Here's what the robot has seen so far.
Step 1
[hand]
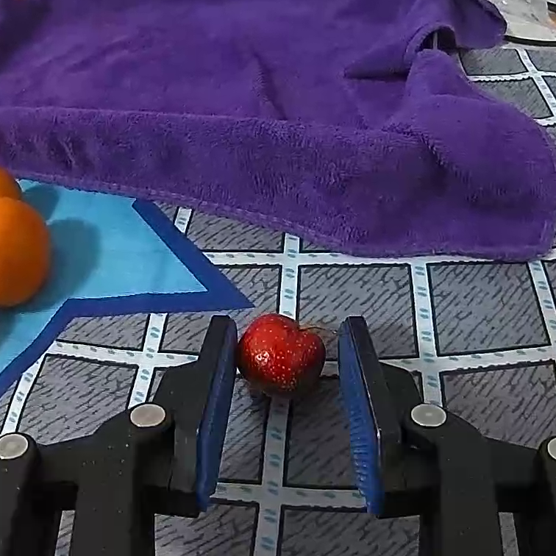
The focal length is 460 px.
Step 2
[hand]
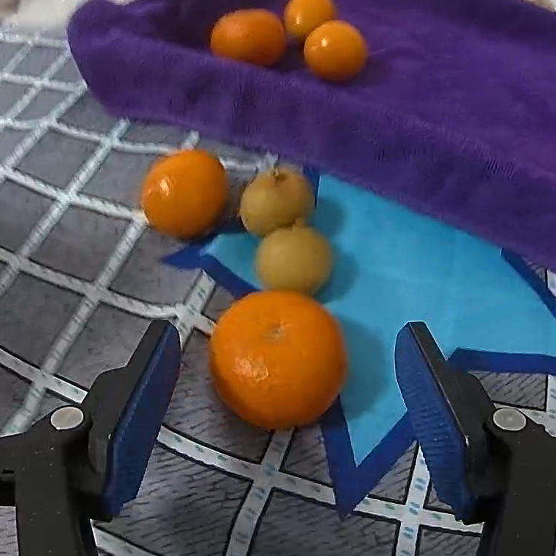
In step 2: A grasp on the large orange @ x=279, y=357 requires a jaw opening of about 3.7 centimeters.
